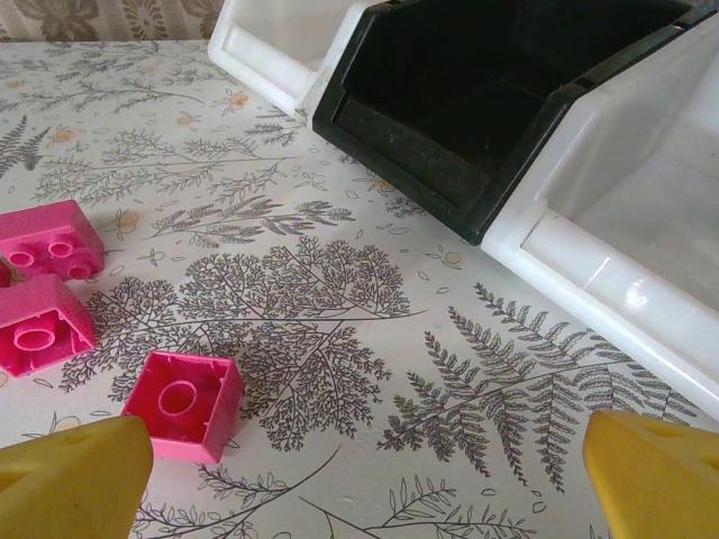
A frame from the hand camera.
Which way should I slide the crop box to centre the pink brick at 184,404, left or right?
left

Pushing the pink brick at 184,404 leftward: does that bring it nearer the image centre?
no

